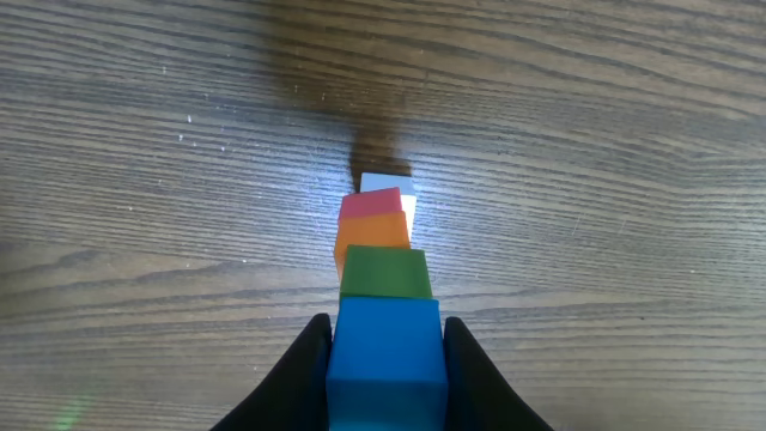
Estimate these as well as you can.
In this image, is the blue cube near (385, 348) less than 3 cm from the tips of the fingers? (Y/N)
Y
